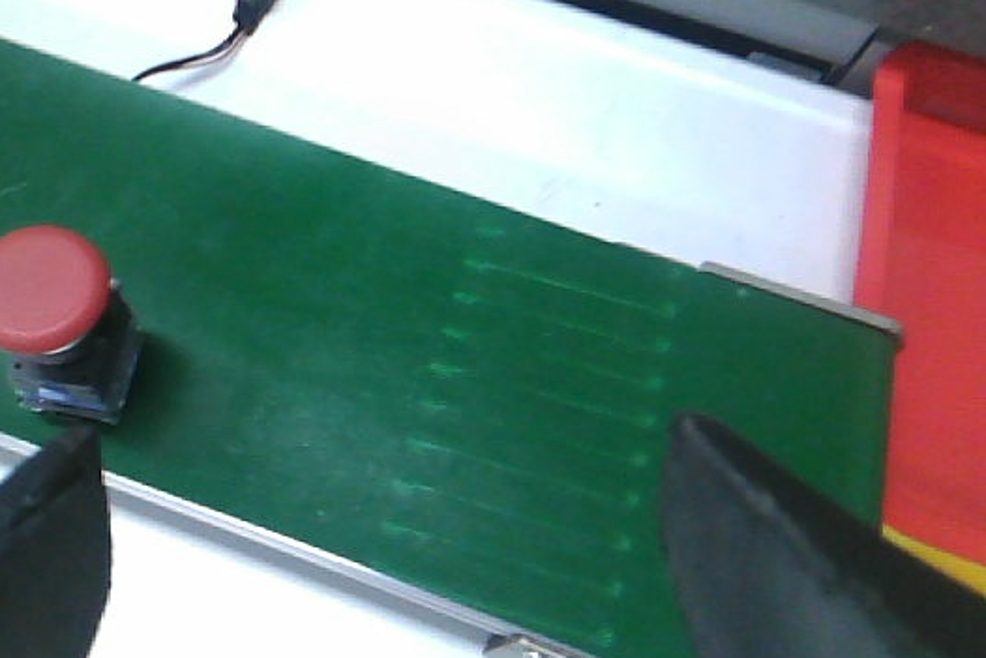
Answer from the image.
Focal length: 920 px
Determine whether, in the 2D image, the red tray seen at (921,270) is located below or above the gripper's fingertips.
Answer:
Above.
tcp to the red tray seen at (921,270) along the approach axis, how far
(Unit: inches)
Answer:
About 12.2 in.
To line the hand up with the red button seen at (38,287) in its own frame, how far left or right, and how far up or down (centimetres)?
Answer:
Left: 10.0 cm; down: 3.4 cm.
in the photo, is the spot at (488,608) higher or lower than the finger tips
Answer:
Lower.
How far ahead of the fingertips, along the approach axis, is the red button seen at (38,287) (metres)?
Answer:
About 0.141 m.
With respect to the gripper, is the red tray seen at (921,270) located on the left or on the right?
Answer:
Right.
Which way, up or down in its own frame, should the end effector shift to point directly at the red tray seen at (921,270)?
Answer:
Down.
